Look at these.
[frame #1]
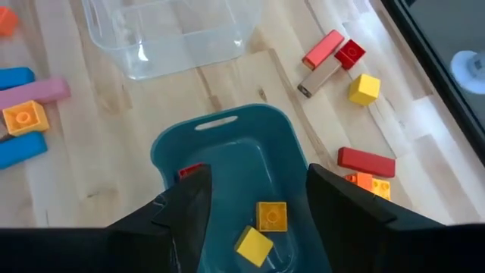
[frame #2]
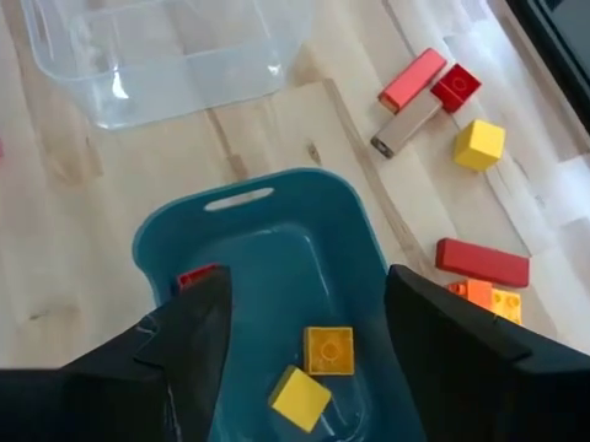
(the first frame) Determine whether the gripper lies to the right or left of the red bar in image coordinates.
Left

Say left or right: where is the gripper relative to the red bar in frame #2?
Left

